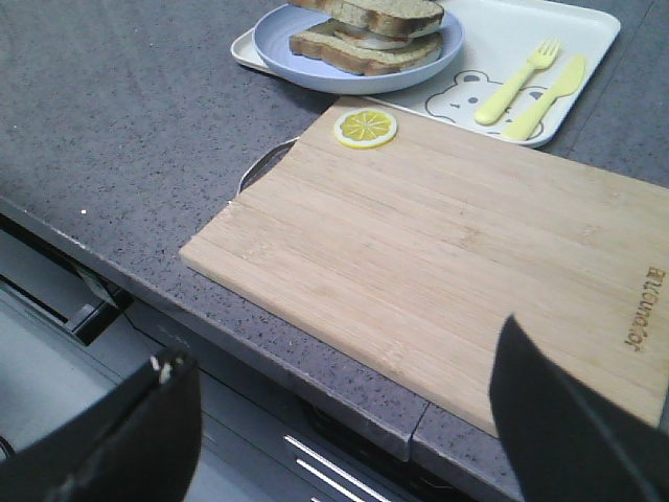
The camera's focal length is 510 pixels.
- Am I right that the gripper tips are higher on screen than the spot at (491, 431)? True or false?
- True.
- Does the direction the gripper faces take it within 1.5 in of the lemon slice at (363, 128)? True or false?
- true
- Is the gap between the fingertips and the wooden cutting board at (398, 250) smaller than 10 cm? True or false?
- false
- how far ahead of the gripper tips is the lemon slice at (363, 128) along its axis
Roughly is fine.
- That'd be 38 cm.
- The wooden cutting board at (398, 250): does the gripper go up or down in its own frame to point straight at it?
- You'd move down.
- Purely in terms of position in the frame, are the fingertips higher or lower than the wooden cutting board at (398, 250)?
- In the frame, the fingertips appear lower than the wooden cutting board at (398, 250).
